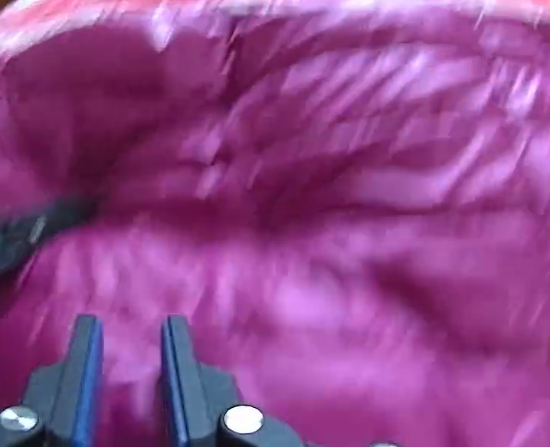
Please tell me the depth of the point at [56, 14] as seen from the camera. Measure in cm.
Around 43.1 cm.
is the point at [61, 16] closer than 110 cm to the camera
Yes.
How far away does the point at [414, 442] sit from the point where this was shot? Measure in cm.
Around 12.0 cm.
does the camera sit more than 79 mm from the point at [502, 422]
Yes.
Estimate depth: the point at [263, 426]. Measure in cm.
Around 8.2 cm.
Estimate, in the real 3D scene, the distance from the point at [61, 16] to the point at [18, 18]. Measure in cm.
Around 8.7 cm.
